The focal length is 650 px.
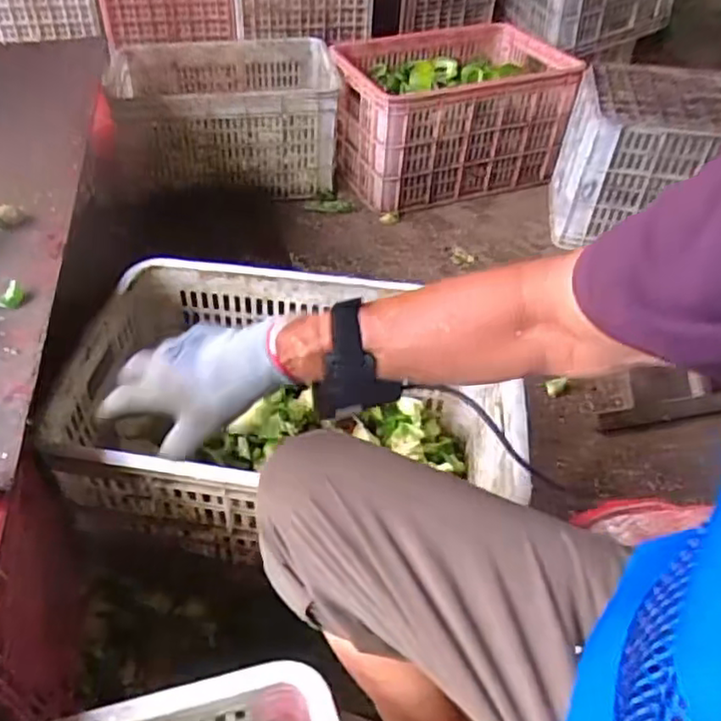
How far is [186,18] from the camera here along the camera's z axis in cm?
157.4

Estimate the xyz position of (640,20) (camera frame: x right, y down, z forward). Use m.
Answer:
(0.691, -0.852, 1.695)

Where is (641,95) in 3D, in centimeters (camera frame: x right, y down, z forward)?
(54.6, -52.4, 133.9)

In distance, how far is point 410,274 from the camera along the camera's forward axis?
1.376 metres

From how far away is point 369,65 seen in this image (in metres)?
1.504

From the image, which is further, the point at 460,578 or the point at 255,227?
the point at 255,227

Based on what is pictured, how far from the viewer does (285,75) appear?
1.617 meters

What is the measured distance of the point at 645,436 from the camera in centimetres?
109.4

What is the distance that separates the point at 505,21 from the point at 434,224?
0.563 m

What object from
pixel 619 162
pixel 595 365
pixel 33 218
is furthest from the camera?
pixel 619 162

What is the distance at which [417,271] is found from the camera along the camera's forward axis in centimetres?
138.9

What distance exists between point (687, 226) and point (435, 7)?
1.569 metres

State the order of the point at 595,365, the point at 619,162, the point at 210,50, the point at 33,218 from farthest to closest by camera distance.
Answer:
the point at 210,50
the point at 619,162
the point at 33,218
the point at 595,365

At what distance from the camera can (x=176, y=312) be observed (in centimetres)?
92.4

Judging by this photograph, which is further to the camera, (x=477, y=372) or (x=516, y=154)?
(x=516, y=154)

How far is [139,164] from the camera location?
1434 mm

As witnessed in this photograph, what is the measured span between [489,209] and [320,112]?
17.35 inches

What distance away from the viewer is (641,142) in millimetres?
1285

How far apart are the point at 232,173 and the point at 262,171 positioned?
2.76 inches

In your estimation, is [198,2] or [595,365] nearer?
[595,365]

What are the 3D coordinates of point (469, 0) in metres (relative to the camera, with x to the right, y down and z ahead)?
(0.270, -0.918, 1.681)

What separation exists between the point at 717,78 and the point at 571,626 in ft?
4.401

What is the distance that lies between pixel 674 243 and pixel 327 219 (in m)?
1.213
